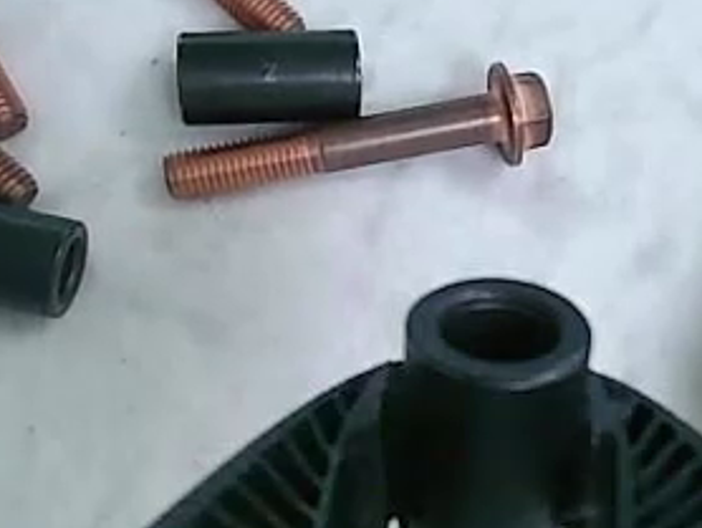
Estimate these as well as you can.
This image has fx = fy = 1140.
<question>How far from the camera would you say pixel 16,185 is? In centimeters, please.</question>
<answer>20.9</answer>
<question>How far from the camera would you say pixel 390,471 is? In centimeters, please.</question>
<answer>12.6</answer>
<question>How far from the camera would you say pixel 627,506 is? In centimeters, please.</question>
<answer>10.4</answer>
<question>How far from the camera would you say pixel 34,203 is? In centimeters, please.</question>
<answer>21.5</answer>
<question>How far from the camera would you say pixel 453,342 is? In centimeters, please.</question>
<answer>12.6</answer>
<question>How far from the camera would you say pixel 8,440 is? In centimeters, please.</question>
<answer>20.1</answer>
